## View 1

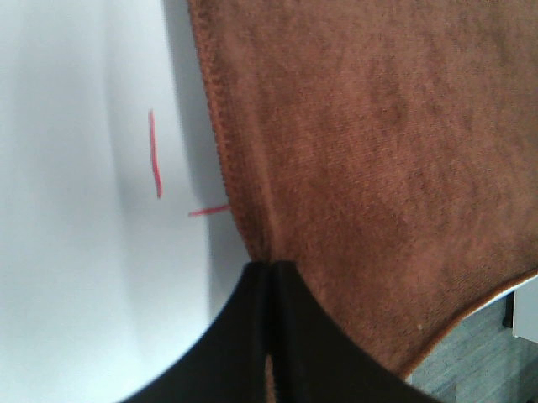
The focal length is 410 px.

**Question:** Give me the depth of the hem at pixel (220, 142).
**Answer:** 5.8 in

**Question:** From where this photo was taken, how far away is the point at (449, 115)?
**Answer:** 8.8 in

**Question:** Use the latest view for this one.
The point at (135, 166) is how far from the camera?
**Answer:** 5.5 in

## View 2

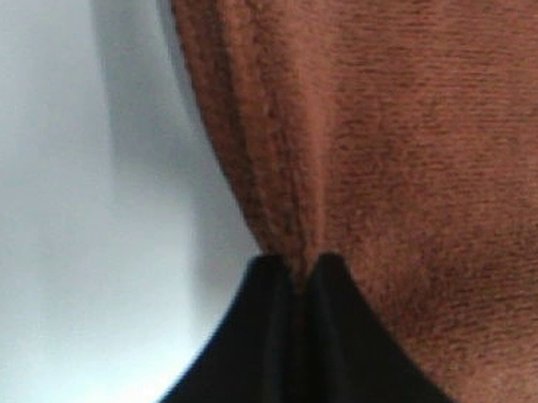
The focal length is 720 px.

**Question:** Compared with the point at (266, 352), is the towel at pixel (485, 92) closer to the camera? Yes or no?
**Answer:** No

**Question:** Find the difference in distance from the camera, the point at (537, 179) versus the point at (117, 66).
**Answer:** 1.5 in

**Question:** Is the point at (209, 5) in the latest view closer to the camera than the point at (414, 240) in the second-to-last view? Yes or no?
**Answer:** Yes

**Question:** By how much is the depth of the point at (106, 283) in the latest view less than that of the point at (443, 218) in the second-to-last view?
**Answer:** 3.0 in

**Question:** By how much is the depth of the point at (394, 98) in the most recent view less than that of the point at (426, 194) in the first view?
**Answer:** 2.3 in

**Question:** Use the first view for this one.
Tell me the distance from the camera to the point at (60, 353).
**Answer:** 5.2 in

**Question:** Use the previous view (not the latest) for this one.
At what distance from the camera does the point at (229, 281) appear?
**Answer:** 6.6 in

